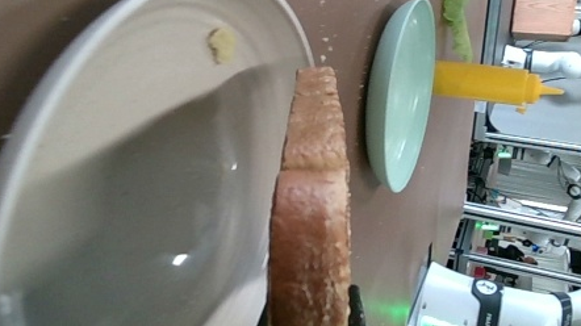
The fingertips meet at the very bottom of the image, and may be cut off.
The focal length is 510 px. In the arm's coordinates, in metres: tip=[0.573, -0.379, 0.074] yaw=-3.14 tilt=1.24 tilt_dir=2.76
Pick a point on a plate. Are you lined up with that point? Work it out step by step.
Plate: pixel (92, 195)
Going straight down, the gripper lands at: (134, 262)
Offset right in the image ≈ -0.008 m
Offset up in the image ≈ 0.035 m
Image right, in the arm's axes = (cos(yaw), sin(yaw)) = (cos(-3.14), sin(-3.14)) = (-1.000, -0.002)
Image up, in the arm's axes = (-sin(yaw), cos(yaw)) = (0.002, -1.000)
Move = offset right * image right + offset up * image up = -0.008 * (-1.000, -0.002) + 0.035 * (0.002, -1.000) = (0.008, -0.035) m
Target = tip + move = (0.573, -0.379) + (0.008, -0.035) = (0.581, -0.414) m
Distance to move = sqrt(0.008^2 + (-0.035)^2) = 0.036 m
Lined up (within 0.02 m)? 0.036 >= 0.02, so no
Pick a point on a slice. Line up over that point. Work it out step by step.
Slice: pixel (313, 195)
Going straight down, the gripper lands at: (134, 262)
Offset right in the image ≈ -0.015 m, after correcting for the viewing angle (in raw pixels, the point is right of the landing spot)
Offset up in the image ≈ 0.057 m
Image right, in the arm's axes = (cos(yaw), sin(yaw)) = (cos(-3.14), sin(-3.14)) = (-1.000, -0.002)
Image up, in the arm's axes = (-sin(yaw), cos(yaw)) = (0.002, -1.000)
Move = offset right * image right + offset up * image up = -0.015 * (-1.000, -0.002) + 0.057 * (0.002, -1.000) = (0.015, -0.057) m
Target = tip + move = (0.573, -0.379) + (0.015, -0.057) = (0.588, -0.436) m
Distance to move = sqrt(0.015^2 + (-0.057)^2) = 0.059 m
Lined up already (within 0.02 m)? 0.059 >= 0.02, so no
